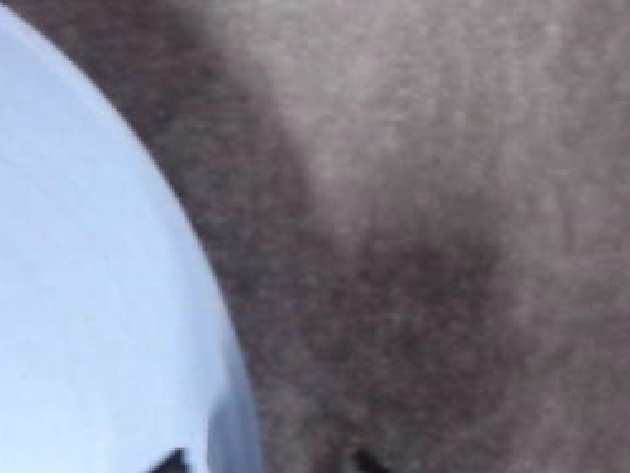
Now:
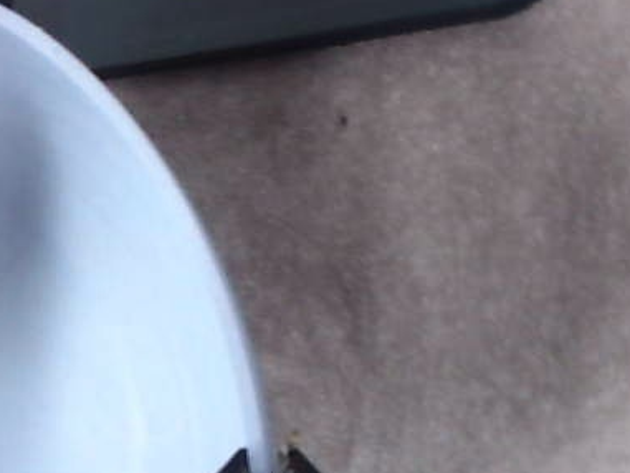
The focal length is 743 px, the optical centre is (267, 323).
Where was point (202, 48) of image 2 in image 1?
out of view
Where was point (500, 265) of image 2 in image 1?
[324, 194]
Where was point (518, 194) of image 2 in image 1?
[356, 66]
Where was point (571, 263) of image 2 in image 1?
[439, 197]
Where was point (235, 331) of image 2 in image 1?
moved
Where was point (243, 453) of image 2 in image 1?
on the gripper
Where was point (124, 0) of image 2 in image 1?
out of view
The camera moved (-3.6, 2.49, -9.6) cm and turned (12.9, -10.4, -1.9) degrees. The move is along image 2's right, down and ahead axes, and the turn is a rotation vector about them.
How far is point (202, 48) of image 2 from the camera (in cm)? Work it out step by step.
Match in image 1: out of view, so can't triangulate
Depth by eye ≈ 28.6 cm
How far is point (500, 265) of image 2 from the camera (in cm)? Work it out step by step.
Match in image 1: (324, 194)
Lens distortion: small
Without the rotation = (324, 194) rotated by (-12.9, 10.4, 1.9) degrees = (464, 366)
Parallax in y = 366 − 265 = 101 px
Pixels from centre = 366 − 323 = 43 px
Depth = (focal length × move down − pixels from centre × move ahead) / parallax = (743 × 2.49 − 43 × (-9.6)) / 101 = (1850.07 − (-412.8)) / 101 = 2262.87 / 101 = 22.4 cm
